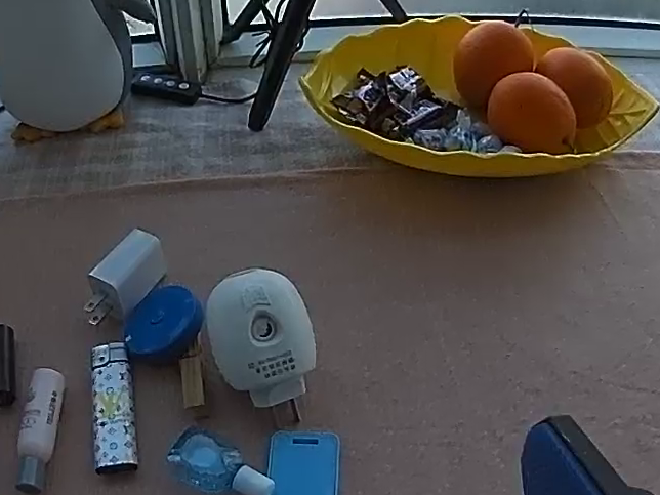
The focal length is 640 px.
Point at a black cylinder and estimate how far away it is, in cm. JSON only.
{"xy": [2, 366], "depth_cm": 35.1}
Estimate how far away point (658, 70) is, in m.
0.59
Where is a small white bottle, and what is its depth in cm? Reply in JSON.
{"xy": [38, 425], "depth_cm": 31.6}
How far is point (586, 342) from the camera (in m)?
0.35
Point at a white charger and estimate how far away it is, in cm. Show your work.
Location: (128, 272)
Edges: (88, 312), (159, 241)
Span in the image = √((159 - 88)² + (312 - 241)²) = 100 px
Physical span ≈ 6.2 cm
Distance from the camera = focal length × physical span / span in the image = 640 × 6.2 / 100 = 39.7 cm
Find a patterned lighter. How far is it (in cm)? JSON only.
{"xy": [113, 422], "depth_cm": 32.5}
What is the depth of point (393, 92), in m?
0.49
